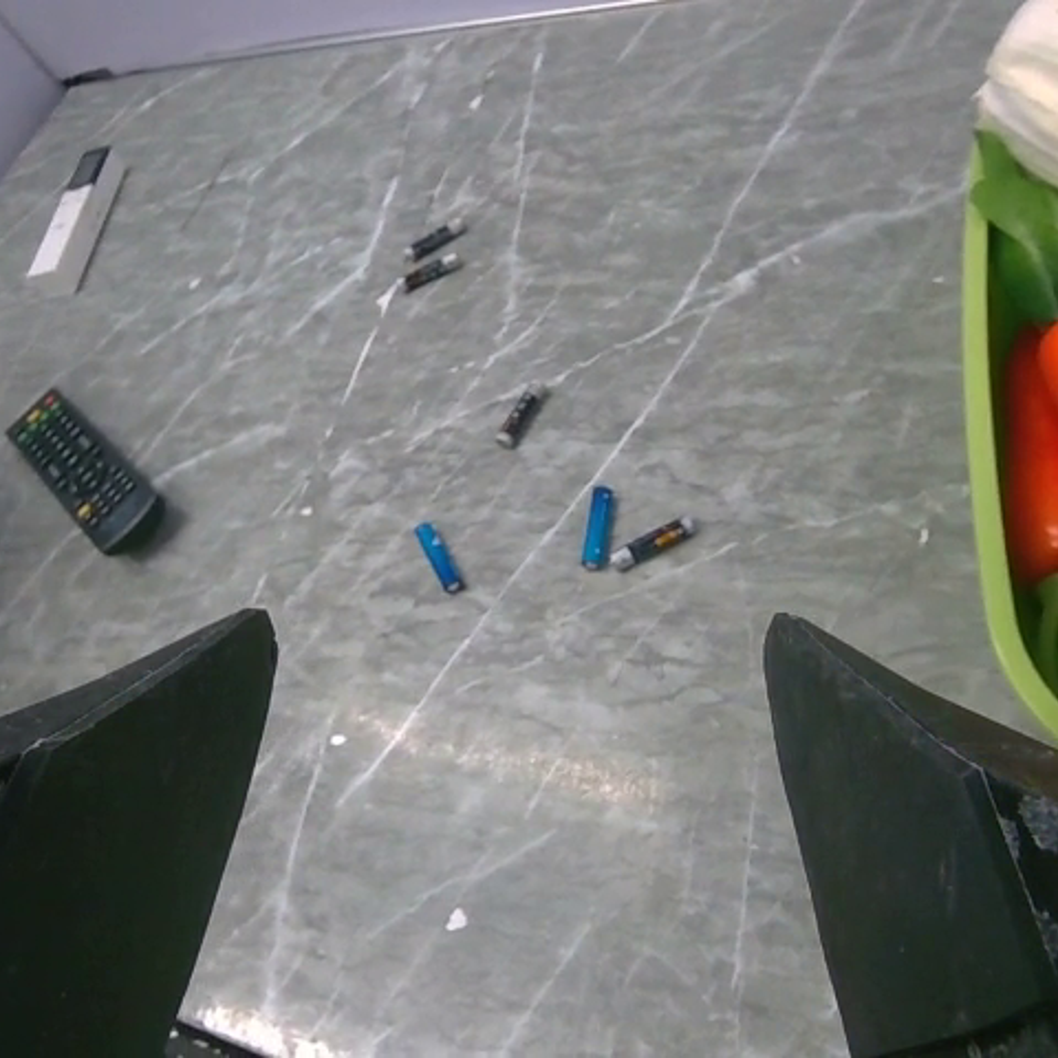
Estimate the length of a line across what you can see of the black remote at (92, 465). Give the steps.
Real span ≈ 4.8 cm
Endpoints: (57, 498), (113, 446)
Apparent span = √((113 - 57)² + (498 - 446)²) = 76 px
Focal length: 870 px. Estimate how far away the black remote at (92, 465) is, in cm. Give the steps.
Distance = focal length · real span / apparent span = 870 · 4.8 / 76 = 54.9 cm
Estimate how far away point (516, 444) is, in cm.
48.3
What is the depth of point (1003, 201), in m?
0.358
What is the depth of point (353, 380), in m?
0.547
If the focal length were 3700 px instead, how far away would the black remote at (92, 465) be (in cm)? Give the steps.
Distance = focal length · real span / apparent span = 3700 · 4.8 / 76 = 233.7 cm
